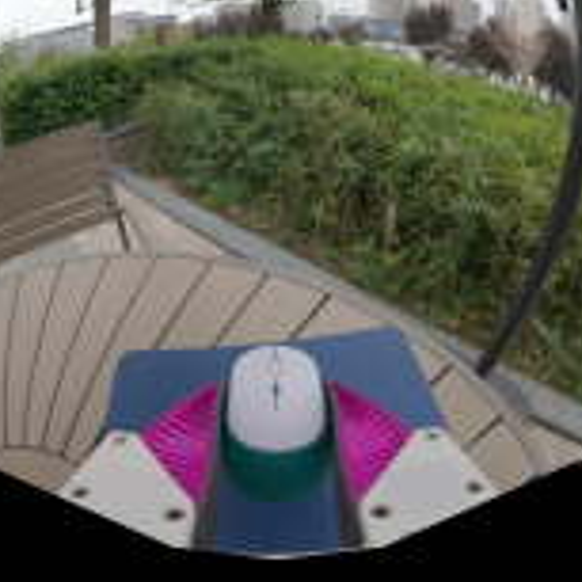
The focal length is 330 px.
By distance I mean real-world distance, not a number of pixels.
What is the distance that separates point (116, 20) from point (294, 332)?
529.3 cm

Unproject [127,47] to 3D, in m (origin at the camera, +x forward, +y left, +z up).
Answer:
(2.286, 1.593, 2.333)

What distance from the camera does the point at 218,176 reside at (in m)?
1.98

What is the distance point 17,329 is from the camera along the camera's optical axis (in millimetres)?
272

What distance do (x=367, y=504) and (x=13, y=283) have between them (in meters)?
0.47

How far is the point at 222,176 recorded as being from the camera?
1989 mm

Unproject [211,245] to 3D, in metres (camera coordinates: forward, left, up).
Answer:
(1.654, 0.406, 0.229)

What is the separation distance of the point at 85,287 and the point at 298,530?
1.079ft

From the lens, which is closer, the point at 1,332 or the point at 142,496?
the point at 142,496

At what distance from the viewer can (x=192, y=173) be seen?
1.96m

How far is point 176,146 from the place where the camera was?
2009mm

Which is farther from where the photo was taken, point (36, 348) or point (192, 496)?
point (36, 348)

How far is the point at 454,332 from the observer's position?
1.26 meters

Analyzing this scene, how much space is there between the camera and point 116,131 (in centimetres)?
245.2

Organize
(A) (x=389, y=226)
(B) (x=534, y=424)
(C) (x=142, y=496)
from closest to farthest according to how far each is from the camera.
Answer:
1. (C) (x=142, y=496)
2. (B) (x=534, y=424)
3. (A) (x=389, y=226)

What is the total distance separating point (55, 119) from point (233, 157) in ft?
6.12

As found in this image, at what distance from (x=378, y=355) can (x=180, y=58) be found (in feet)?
11.51

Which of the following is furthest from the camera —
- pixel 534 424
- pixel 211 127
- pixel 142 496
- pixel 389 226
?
pixel 211 127

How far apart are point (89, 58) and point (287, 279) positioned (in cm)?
320.1

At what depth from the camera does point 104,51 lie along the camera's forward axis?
2.10 meters

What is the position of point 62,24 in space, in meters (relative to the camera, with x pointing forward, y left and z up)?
(2.518, 3.148, 3.562)

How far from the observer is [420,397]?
0.787ft

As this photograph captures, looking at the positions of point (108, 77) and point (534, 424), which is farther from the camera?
point (108, 77)
